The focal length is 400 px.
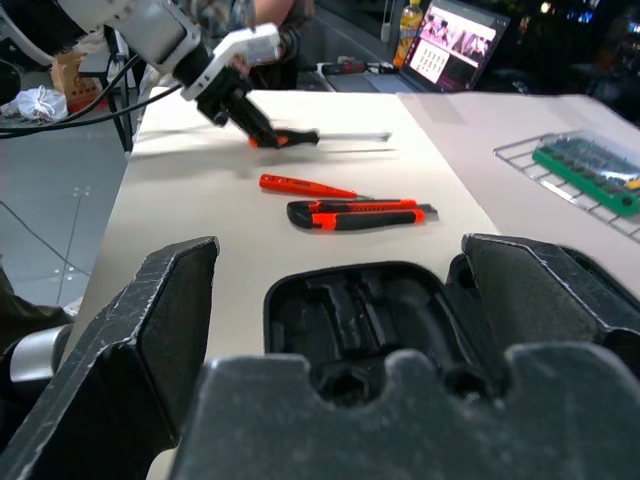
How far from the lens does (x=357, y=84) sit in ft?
3.463

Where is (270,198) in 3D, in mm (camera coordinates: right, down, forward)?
(-47, -39, 406)

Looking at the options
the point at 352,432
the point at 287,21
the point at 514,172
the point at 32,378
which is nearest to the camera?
the point at 352,432

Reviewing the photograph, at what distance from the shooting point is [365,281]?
299 millimetres

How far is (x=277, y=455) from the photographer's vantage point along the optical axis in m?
0.040

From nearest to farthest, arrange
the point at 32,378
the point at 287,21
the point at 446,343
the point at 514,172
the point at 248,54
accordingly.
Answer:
1. the point at 446,343
2. the point at 32,378
3. the point at 248,54
4. the point at 514,172
5. the point at 287,21

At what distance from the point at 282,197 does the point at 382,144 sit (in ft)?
0.602

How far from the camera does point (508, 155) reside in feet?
1.734

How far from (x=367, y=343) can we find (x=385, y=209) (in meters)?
0.166

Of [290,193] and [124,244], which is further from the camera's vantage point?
[290,193]

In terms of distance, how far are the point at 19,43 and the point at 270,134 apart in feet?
0.757

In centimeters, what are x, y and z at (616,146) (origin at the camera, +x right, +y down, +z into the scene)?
(43.8, -13.1, 56.9)

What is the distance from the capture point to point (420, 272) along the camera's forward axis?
1.004 feet

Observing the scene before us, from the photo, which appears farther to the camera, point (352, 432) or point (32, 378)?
point (32, 378)

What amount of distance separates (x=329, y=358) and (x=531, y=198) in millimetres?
331

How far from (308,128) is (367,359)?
0.358 m

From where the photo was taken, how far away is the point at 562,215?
0.428 meters

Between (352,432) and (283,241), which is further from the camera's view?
(283,241)

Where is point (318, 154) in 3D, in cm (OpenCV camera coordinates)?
(0.3, -10.0, 48.1)

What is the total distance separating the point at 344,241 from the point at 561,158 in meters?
0.331

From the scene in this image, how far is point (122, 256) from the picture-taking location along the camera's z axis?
32.6 centimetres

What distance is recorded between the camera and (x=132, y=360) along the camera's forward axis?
2.28 inches

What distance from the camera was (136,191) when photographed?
0.392 m
